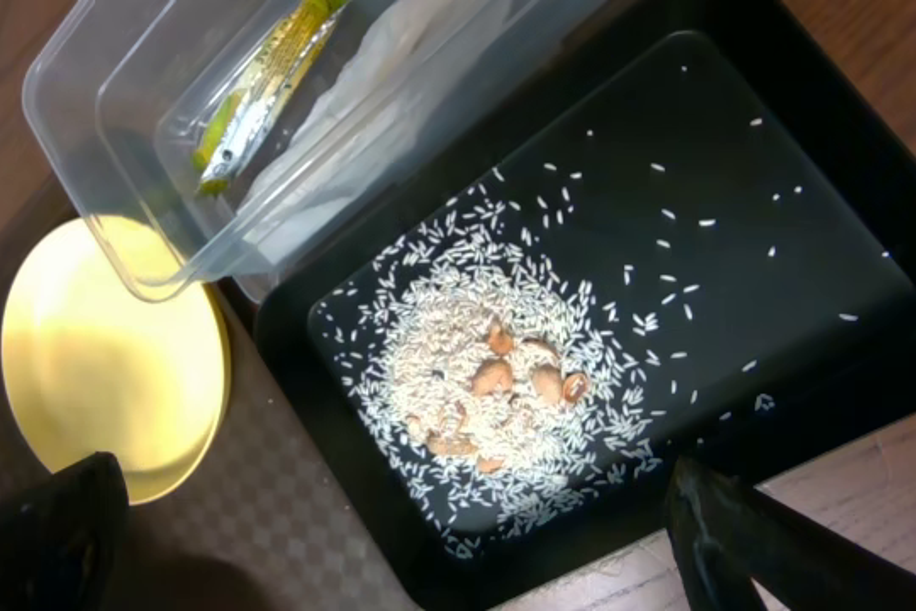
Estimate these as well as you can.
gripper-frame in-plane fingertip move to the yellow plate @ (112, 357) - 19 cm left, 12 cm down
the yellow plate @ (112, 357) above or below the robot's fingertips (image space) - above
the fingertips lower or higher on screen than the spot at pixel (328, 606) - higher
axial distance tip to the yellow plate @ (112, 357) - 25 cm
